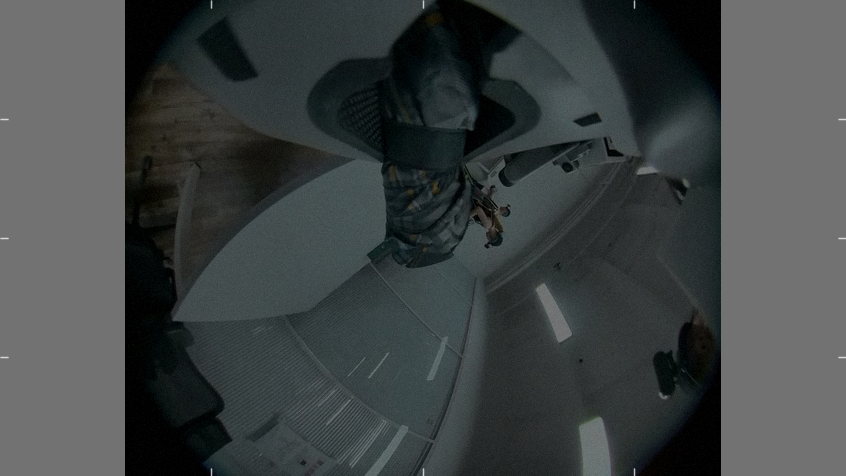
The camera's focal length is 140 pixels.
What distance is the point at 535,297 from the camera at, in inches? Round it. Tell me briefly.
Depth: 95 inches.
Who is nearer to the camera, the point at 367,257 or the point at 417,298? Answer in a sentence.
It looks like the point at 367,257 is nearer.
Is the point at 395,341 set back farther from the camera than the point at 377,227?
yes
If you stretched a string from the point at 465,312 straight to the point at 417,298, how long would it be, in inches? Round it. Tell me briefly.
Somewhere around 37 inches.
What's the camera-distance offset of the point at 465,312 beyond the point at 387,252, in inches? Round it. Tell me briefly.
Estimated 43 inches.
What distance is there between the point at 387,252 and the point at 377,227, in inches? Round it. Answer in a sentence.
The distance is about 13 inches.
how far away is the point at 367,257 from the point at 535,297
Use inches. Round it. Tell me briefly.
About 132 inches.
